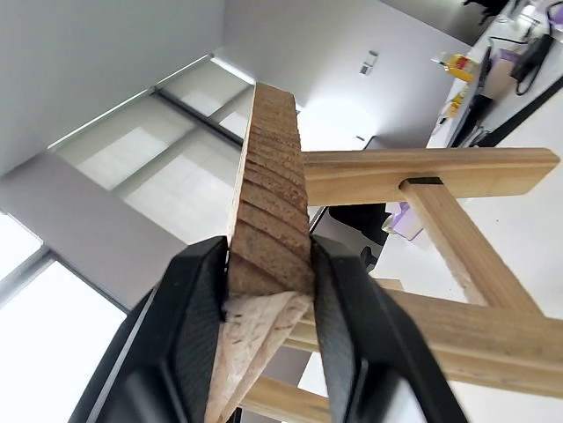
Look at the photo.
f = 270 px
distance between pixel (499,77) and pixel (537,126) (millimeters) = 351
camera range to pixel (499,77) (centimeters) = 68.2
